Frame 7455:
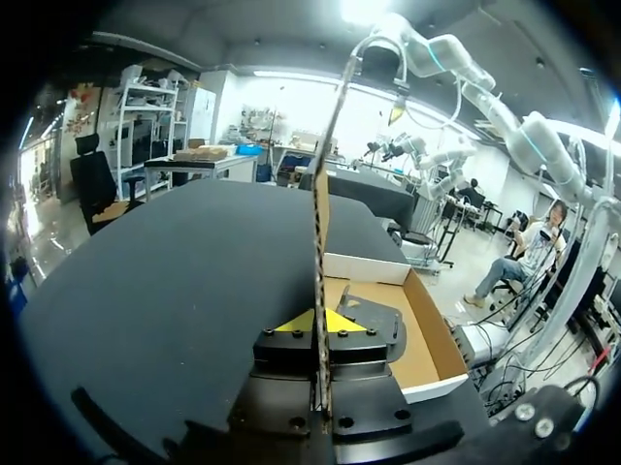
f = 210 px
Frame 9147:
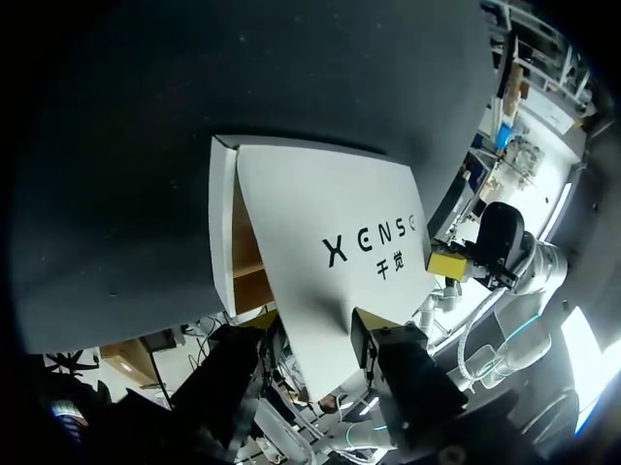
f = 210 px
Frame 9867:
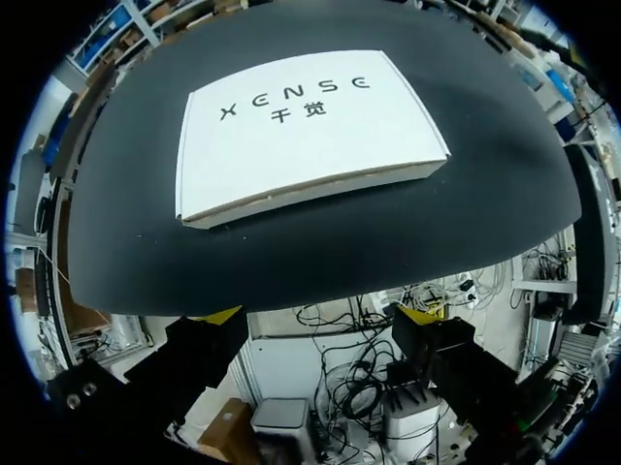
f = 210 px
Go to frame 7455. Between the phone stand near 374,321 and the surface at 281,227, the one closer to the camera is the phone stand near 374,321.
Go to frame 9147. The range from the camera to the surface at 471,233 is 3.3 metres.
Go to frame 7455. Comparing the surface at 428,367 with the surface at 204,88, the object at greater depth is the surface at 204,88.
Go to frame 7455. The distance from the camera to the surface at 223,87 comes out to 3.0 metres.
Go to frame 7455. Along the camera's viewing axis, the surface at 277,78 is 3.5 metres out.
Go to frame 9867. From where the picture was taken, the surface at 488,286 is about 0.9 metres away.
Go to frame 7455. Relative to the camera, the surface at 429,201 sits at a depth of 1.7 metres.
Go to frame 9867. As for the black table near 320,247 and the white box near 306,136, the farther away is the black table.
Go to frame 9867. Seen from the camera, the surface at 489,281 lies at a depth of 0.9 metres.
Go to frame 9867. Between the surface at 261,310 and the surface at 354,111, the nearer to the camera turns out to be the surface at 354,111.
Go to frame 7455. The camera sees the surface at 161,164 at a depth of 1.1 metres.
